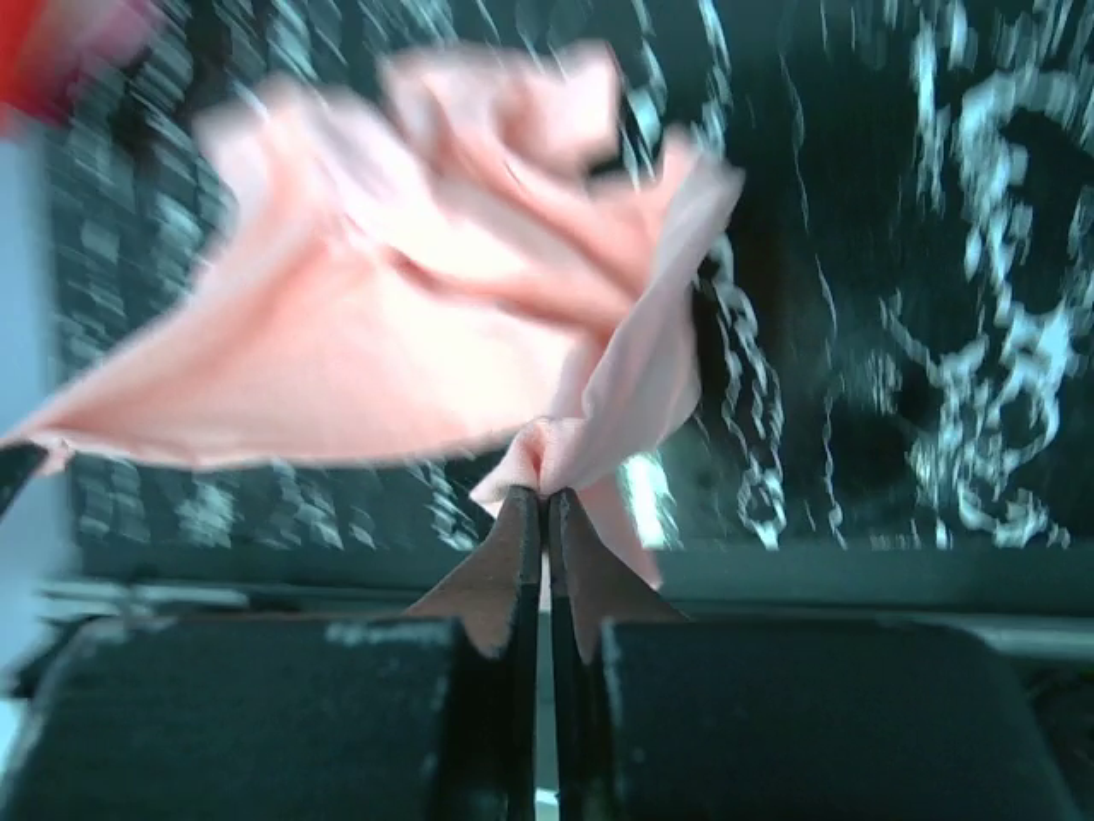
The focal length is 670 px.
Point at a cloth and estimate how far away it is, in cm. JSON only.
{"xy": [423, 289], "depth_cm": 41.4}
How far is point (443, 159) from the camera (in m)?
0.405
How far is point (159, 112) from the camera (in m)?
0.607
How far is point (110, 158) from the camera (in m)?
0.645
